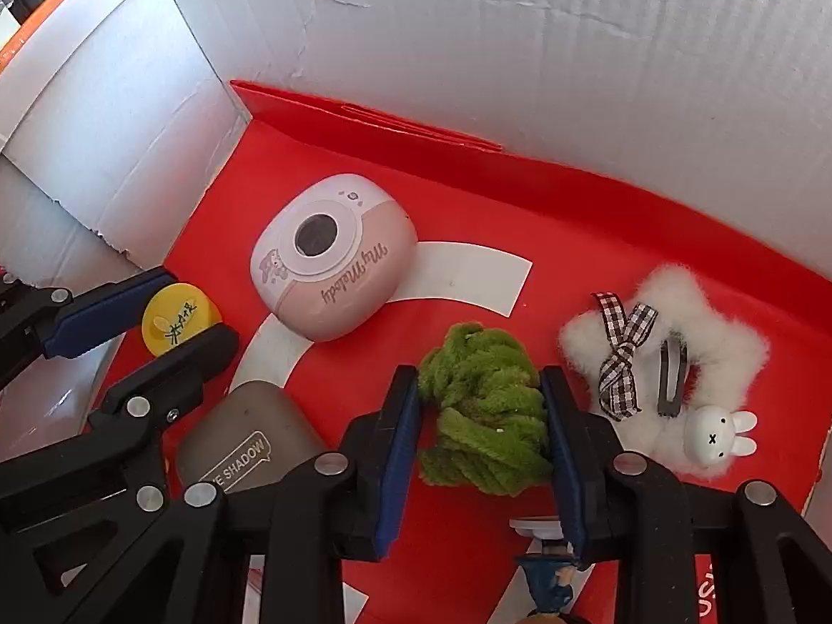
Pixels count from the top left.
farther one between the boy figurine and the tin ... tin
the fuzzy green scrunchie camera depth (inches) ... 3.9
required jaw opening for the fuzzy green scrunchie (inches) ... 1.0
